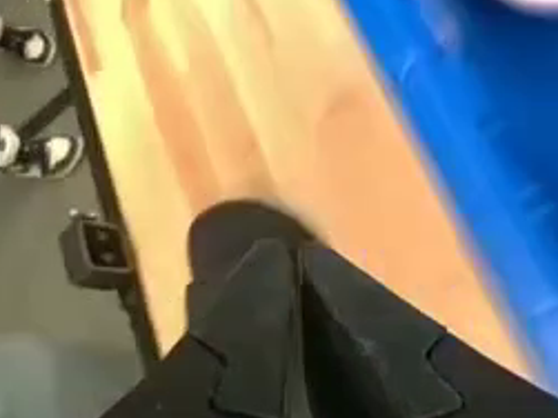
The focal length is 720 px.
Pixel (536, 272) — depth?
8.5 inches
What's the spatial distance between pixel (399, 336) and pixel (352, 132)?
16.9 inches
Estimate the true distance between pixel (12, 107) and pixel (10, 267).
19.8 inches
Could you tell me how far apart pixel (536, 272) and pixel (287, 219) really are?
11.3 inches
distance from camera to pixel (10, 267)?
78.4 inches
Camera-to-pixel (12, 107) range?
85.0 inches
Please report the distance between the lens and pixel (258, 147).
21.3 inches
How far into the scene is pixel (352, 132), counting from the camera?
19.7 inches
